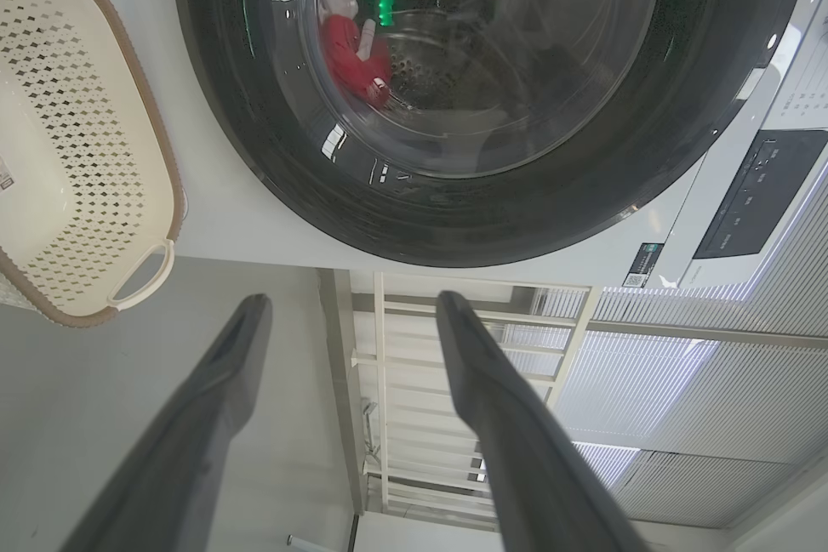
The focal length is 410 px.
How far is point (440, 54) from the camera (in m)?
0.462
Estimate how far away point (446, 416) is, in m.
2.186
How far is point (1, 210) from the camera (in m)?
0.433
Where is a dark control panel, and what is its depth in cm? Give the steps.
Pixel: (762, 191)
Endpoints: (720, 257), (796, 129)
Apparent size = √((796 - 720)² + (257 - 129)²) = 149 px
Actual size ≈ 14.7 cm
Distance = focal length · actual size / apparent size = 410 · 14.7 / 149 = 40.4 cm
